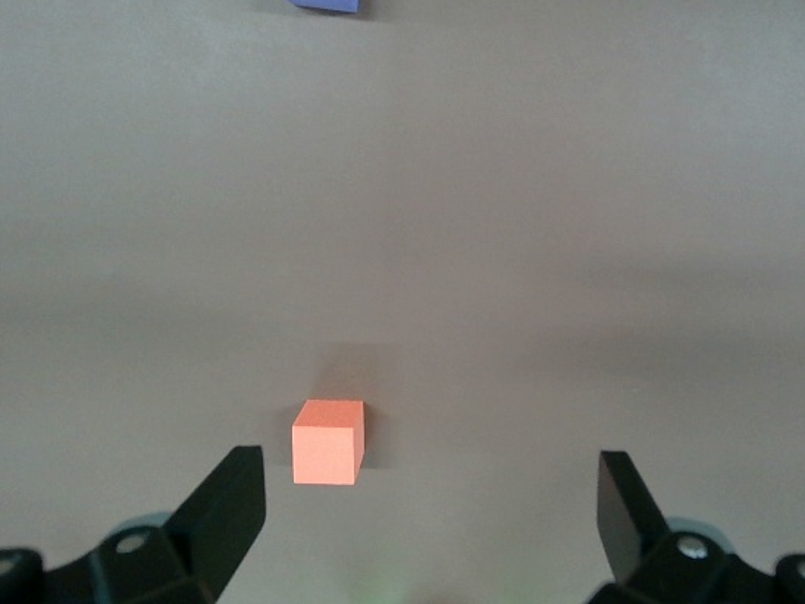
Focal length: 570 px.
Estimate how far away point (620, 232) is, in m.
0.574
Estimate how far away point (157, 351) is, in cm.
58.8
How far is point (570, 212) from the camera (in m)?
0.568
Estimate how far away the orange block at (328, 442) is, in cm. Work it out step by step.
Real size ≈ 8.3 cm
Edge pixels: (328, 400), (328, 484)
Size in pixels = 484 - 400 = 84 px
Distance from the camera = focal length × real size / size in pixels = 570 × 8.3 / 84 = 56.3 cm
